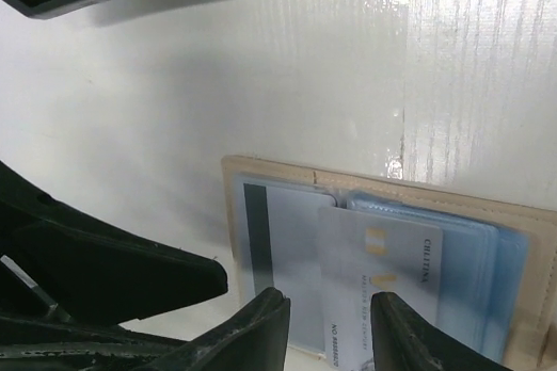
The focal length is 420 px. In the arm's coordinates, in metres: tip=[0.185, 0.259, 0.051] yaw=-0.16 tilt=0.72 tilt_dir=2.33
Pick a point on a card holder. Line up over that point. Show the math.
Card holder: at (550, 230)
Spot straight below the gripper: (377, 258)
Gap right in the picture ≈ 0.060 m
Gap up in the picture ≈ 0.027 m
Picture right, in the arm's axes = (cos(yaw), sin(yaw)) = (cos(-0.16), sin(-0.16)) = (0.987, -0.159)
Picture up, in the arm's axes = (-sin(yaw), cos(yaw)) = (0.159, 0.987)
Move = gap right × picture right + gap up × picture up = 0.060 × (0.987, -0.159) + 0.027 × (0.159, 0.987) = (0.064, 0.017) m
Target = tip + move = (0.185, 0.259) + (0.064, 0.017) = (0.249, 0.276) m
Length of the move = √(0.064² + 0.017²) = 0.066 m
Lined up before moving (within 0.02 m)? 0.066 ≥ 0.02, so no
